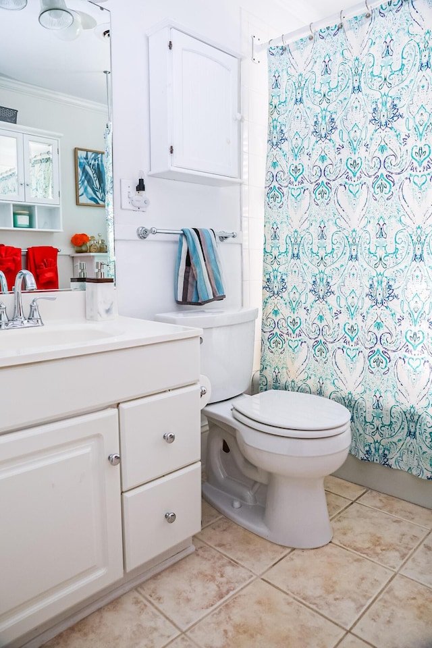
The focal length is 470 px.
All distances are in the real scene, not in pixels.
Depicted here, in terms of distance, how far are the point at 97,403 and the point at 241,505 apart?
0.90m

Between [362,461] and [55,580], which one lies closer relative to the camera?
[55,580]

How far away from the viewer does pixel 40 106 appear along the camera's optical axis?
1527 mm

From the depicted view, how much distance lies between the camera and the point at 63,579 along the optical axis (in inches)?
46.3

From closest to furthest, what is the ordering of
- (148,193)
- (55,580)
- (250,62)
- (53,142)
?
(55,580), (53,142), (148,193), (250,62)

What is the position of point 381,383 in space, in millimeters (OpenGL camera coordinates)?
(654, -234, -1855)

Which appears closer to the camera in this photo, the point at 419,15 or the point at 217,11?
the point at 419,15

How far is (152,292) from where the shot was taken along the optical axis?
1.89 metres

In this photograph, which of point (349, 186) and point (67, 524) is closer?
point (67, 524)

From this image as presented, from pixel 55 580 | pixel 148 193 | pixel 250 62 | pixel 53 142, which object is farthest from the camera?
pixel 250 62

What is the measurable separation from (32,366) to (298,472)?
924 mm

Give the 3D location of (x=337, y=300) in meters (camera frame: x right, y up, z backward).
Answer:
(0.51, 0.10, -1.94)

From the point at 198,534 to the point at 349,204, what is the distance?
4.54 feet

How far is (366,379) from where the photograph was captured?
1.90 metres

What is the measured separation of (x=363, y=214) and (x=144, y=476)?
49.9 inches

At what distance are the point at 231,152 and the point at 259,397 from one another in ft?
3.37

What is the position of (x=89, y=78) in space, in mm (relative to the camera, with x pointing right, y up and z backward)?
(-440, 852, -1627)

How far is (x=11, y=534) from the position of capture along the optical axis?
1065 mm

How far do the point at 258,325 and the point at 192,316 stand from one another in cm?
73

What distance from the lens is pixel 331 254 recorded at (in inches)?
76.5

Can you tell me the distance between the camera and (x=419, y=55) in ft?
5.40

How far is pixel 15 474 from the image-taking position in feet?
3.51

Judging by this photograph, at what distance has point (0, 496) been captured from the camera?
3.42 feet
